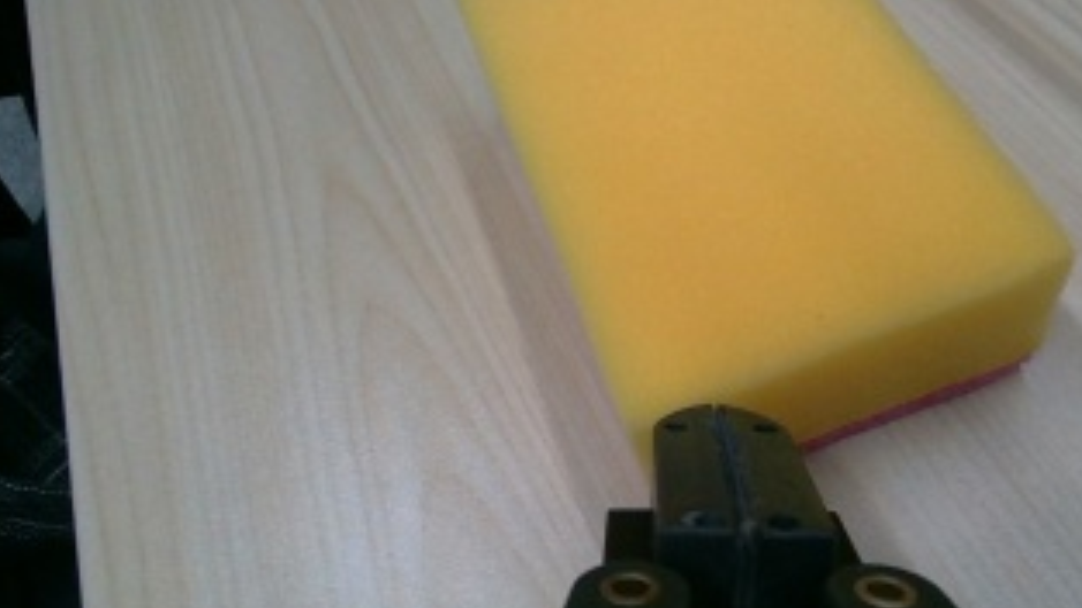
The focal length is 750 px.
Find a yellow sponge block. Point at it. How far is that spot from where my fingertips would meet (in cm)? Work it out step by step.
Where the fingertips would meet: pixel (697, 454), depth ~ 11.2 cm
Yellow sponge block: pixel (814, 247), depth ~ 11.6 cm
Forward = object depth - fingertip depth = 11.6 - 11.2 = 0.4 cm
Right of the fingertips ~ 1.8 cm
Down from the fingertips ~ -3.2 cm
Straight-line distance = sqrt(forward**2 + right**2 + down**2) = sqrt(0.4**2 + 1.8**2 + (-3.2)**2) = 3.7 cm
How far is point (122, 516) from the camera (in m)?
0.147
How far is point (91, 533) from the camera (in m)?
0.146
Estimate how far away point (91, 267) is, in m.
0.178
